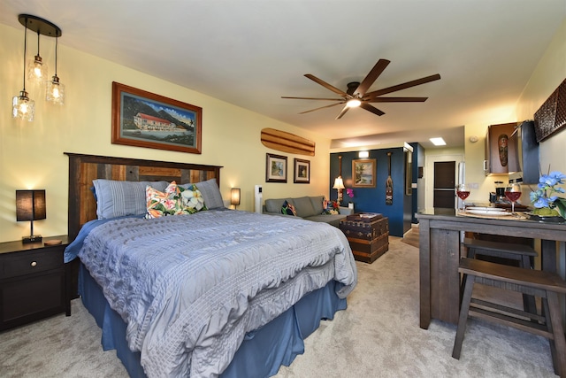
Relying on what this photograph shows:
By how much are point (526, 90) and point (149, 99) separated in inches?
197

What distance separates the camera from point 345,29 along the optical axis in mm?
2115

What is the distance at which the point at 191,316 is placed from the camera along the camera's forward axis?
102 cm

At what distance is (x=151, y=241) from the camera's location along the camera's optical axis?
153cm

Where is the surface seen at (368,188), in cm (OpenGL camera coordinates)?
(226, 2, -620)

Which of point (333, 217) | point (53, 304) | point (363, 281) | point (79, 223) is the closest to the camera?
point (53, 304)

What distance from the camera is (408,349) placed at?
5.65ft

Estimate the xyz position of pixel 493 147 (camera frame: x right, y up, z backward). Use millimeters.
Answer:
(3192, 632, -3549)

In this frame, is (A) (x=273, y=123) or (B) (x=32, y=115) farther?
(A) (x=273, y=123)

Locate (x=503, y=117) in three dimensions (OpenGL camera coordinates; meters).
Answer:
(4.23, 1.37, -4.48)

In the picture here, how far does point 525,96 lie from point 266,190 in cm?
422

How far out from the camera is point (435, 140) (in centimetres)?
652

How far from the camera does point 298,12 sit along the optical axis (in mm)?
1910

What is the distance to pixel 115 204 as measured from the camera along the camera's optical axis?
95.7 inches

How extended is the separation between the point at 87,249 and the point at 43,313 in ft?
2.23

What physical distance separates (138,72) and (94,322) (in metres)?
2.82

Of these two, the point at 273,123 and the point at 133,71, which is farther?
the point at 273,123

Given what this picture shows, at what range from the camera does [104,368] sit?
151 cm

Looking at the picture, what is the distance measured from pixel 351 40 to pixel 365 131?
3776 millimetres

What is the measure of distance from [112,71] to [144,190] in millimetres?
1481

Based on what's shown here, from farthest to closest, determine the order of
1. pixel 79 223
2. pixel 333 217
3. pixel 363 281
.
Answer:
1. pixel 333 217
2. pixel 363 281
3. pixel 79 223

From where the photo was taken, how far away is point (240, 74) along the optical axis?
2998mm

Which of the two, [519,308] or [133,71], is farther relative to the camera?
[133,71]
